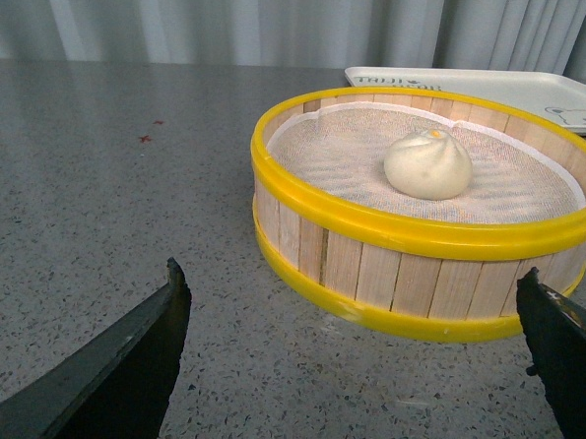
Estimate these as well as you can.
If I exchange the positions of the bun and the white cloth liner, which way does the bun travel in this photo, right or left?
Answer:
Left.
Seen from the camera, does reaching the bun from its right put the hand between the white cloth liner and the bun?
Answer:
No.
